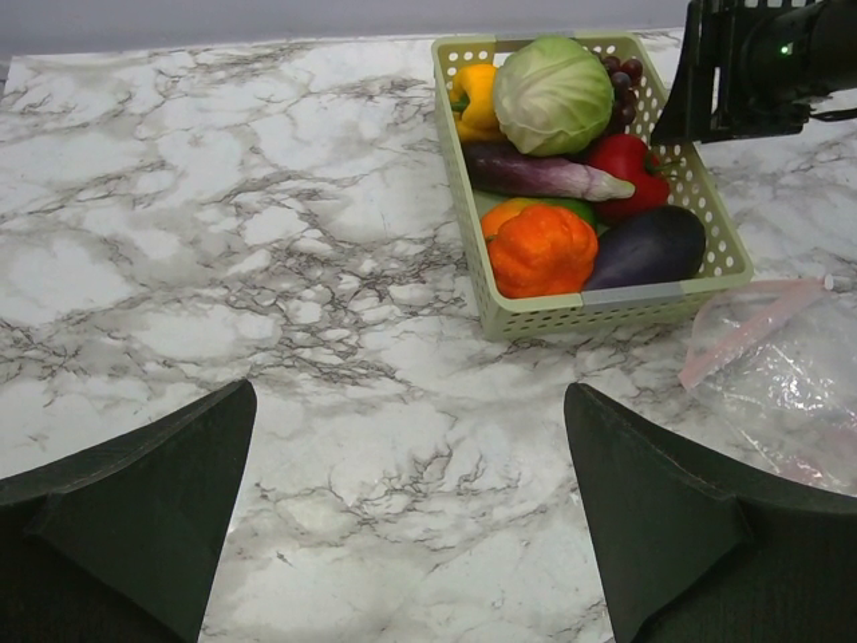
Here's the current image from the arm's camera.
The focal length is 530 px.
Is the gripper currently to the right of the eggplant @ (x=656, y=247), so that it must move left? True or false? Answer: False
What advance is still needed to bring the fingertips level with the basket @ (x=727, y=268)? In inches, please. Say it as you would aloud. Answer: Nine inches
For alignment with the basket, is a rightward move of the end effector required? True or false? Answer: True
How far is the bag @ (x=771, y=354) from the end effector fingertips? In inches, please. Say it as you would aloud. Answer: Eighteen inches
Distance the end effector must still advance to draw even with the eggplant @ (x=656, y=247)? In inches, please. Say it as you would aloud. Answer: Nine inches
